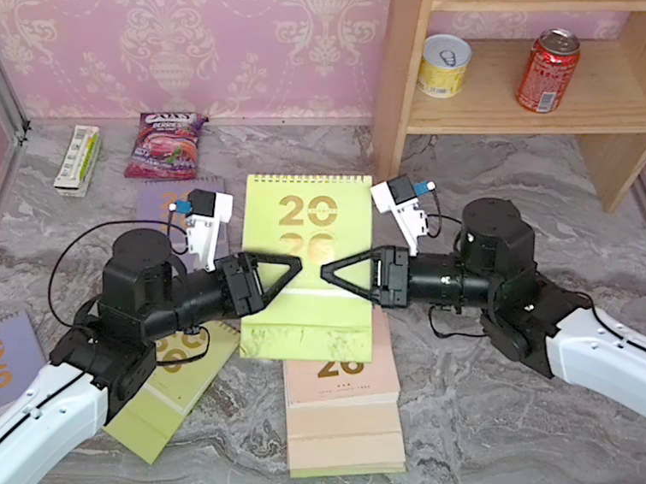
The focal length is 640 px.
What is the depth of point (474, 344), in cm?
94.5
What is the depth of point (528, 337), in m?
0.61
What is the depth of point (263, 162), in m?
1.17
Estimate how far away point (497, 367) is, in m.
0.92
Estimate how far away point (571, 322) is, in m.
0.59
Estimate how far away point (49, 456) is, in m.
0.52
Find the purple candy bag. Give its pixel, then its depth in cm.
(165, 147), 114.6 cm
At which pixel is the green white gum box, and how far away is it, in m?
(75, 171), 1.095 m
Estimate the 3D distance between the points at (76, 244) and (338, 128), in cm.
64.1
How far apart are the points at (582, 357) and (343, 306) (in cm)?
25.2
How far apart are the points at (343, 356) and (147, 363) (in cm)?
22.6
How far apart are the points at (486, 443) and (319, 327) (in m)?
0.33
